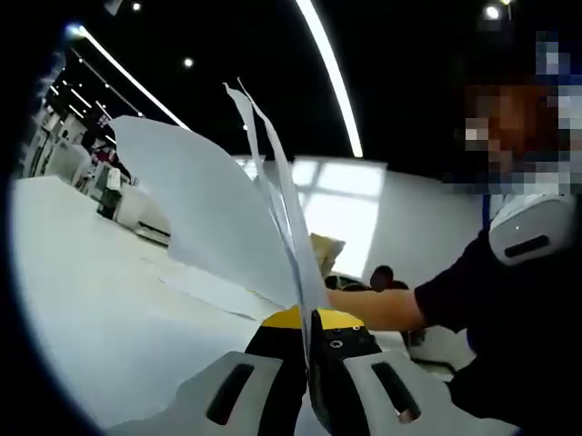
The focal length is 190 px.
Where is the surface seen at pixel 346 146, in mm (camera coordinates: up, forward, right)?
(1294, 3214, 714)

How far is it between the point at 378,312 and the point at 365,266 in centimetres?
218.4

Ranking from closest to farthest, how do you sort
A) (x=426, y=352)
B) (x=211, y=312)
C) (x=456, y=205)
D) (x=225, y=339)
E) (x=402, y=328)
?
(x=225, y=339)
(x=211, y=312)
(x=402, y=328)
(x=426, y=352)
(x=456, y=205)

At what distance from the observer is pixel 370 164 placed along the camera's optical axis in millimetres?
2916

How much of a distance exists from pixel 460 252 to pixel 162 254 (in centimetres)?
290.9

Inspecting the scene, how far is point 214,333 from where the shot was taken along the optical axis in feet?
0.66

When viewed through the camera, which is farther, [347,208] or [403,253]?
[347,208]

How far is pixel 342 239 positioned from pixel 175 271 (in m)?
2.42

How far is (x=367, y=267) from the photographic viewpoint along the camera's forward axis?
2.38 m

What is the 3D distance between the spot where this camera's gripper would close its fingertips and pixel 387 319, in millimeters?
321

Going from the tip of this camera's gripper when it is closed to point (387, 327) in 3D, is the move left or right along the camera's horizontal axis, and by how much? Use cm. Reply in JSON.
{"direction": "right", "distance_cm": 17.8}

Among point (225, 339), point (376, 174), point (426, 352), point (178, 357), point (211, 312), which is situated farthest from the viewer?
point (376, 174)

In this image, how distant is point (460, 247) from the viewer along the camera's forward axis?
6.381ft

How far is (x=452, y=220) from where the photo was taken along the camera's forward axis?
2.11 meters

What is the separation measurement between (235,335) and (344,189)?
9.368 ft

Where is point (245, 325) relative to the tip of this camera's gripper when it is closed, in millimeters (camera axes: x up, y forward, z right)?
(-131, 153, -101)

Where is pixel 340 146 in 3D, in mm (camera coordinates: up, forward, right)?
(1307, 3263, 606)

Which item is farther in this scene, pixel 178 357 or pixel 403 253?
pixel 403 253

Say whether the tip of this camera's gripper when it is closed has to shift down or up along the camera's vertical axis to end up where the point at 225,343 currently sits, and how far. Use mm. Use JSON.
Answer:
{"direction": "down", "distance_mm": 109}

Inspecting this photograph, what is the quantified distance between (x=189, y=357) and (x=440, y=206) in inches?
116.17

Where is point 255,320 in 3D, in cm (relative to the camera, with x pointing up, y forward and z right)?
(-19.2, 31.8, -9.7)

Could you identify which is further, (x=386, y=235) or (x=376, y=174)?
(x=376, y=174)

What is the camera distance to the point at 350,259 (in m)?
2.50

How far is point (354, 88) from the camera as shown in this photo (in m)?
2.01

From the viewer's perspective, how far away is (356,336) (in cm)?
6.9

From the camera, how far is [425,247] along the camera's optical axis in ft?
7.14

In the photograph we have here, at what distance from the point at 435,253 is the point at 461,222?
63.4 cm
